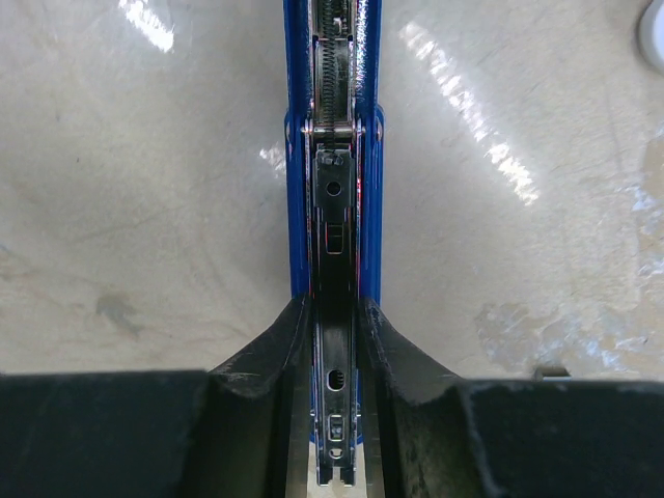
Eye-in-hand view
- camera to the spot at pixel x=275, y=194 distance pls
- 14.7 cm
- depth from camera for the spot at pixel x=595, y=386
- 3.3 cm
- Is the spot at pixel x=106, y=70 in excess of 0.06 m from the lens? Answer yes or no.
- yes
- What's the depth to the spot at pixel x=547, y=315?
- 16.6 cm
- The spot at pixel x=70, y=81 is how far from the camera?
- 13.1 cm
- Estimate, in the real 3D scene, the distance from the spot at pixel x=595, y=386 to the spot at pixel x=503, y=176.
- 12.1 cm
